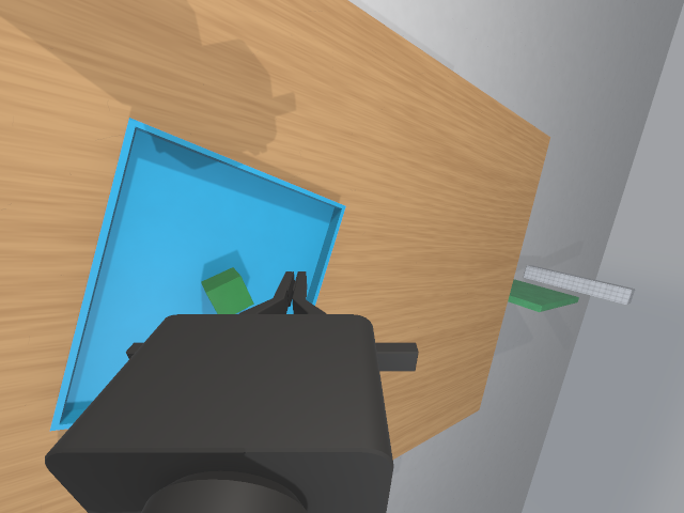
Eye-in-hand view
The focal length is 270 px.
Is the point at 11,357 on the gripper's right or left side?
Left
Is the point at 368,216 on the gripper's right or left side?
Right
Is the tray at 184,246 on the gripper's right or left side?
Left
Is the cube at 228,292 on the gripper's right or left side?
Left
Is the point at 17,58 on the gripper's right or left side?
Left
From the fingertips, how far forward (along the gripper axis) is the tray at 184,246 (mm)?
95 mm
